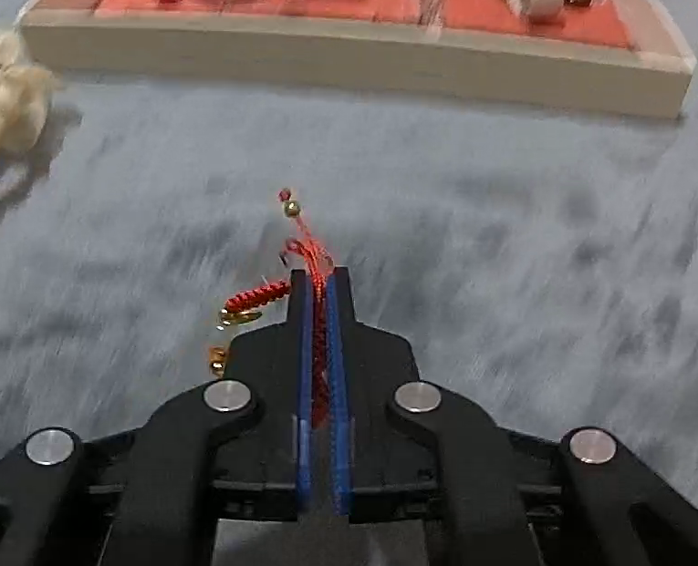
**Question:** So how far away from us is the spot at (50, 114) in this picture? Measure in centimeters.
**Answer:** 23.2 centimetres, roughly.

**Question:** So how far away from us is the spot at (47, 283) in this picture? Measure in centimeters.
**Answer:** 17.7 centimetres, roughly.

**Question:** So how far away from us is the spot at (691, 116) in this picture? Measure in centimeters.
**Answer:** 23.8 centimetres, roughly.

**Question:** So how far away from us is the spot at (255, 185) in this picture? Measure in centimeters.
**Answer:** 20.7 centimetres, roughly.

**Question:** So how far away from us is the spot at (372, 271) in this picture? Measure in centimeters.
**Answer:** 18.7 centimetres, roughly.

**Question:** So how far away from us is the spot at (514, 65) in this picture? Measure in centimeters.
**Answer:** 22.0 centimetres, roughly.

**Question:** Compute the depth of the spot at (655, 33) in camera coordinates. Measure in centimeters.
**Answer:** 24.4 centimetres or so.

